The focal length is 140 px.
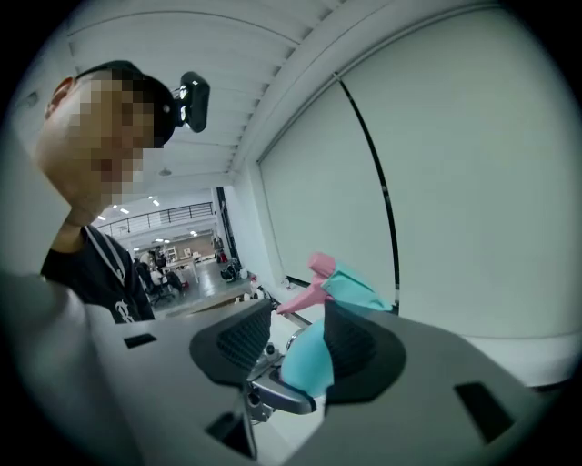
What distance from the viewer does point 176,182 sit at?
7.362 feet

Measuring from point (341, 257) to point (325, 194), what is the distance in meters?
0.627

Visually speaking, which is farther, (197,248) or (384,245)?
(197,248)

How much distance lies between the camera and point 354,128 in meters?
0.866

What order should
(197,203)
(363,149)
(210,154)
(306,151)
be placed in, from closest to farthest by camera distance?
(363,149) → (306,151) → (210,154) → (197,203)

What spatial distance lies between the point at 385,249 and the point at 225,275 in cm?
367.1

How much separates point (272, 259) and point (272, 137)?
1.857m

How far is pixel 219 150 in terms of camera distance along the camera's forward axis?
1.970 m

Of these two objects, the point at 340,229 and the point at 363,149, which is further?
the point at 340,229

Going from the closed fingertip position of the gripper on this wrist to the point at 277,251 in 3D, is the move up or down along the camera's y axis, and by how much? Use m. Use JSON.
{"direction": "down", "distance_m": 0.262}

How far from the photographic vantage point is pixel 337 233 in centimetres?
125.9

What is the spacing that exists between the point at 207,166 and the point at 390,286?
3319 millimetres

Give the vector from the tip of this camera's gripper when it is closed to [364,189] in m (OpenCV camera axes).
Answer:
(0.539, -0.385, 0.852)

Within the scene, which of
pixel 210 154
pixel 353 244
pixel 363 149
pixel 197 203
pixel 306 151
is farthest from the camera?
pixel 197 203

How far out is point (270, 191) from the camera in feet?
6.792

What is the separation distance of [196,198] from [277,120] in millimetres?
7367

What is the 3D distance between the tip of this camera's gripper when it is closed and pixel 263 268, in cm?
264.0

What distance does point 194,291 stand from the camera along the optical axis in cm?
303.8

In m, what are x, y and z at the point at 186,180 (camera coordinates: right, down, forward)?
(-2.275, -1.111, 2.361)

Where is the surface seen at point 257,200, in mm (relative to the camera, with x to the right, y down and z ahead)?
(-603, -534, 2177)

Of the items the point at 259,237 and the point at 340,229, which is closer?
the point at 340,229

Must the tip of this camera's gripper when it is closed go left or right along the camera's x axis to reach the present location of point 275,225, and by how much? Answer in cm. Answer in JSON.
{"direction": "left", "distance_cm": 30.7}

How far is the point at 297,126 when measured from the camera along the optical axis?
1301 mm

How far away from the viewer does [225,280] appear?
3.558 metres

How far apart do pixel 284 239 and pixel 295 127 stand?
59.04 inches

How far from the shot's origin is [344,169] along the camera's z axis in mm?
1046

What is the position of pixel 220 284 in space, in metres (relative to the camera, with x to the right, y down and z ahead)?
(-2.067, 1.430, 3.434)
